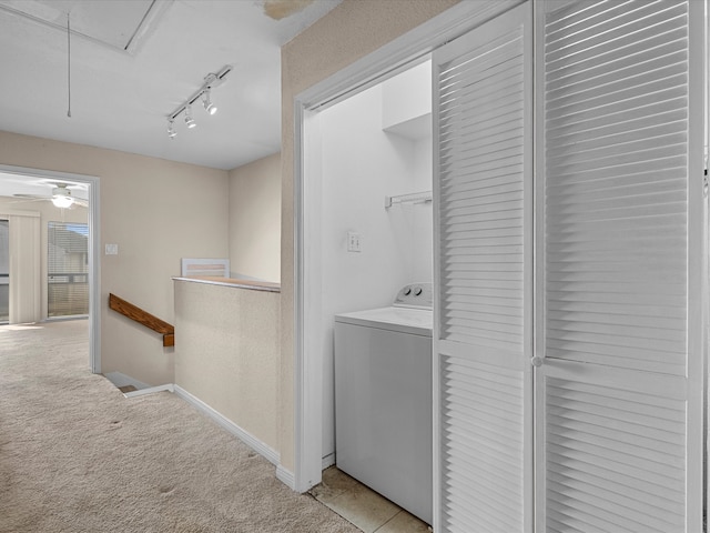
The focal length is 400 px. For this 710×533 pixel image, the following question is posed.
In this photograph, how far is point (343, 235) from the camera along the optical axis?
7.60 ft

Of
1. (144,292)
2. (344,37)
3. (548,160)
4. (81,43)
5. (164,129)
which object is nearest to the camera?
(548,160)

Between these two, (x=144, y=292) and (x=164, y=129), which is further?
(x=144, y=292)

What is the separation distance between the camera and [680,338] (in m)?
0.93

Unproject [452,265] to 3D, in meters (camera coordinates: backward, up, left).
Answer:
(-1.42, 0.00, -0.35)

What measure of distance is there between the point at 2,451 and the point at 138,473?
95 cm

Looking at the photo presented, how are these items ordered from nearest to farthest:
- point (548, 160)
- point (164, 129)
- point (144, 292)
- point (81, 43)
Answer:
point (548, 160), point (81, 43), point (164, 129), point (144, 292)

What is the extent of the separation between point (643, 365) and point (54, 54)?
3.06m

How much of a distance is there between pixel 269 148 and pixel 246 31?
2.22 meters

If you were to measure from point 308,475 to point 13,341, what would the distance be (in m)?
5.69

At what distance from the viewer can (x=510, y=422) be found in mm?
1239

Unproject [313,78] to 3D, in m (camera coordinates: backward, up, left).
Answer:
(-1.95, 0.92, 0.20)

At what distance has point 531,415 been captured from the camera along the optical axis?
46.4 inches

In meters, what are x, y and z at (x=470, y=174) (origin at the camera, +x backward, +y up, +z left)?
(-1.35, 0.31, -0.39)

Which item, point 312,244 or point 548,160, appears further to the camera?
point 312,244

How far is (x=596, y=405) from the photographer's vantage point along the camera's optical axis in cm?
105

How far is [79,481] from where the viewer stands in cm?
209

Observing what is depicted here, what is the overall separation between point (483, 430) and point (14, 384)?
4.23 meters

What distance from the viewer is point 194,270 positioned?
16.1 ft

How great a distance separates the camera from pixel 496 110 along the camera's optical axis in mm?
1267

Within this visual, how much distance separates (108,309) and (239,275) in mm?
1452

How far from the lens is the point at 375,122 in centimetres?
251

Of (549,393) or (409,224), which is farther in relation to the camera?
(409,224)
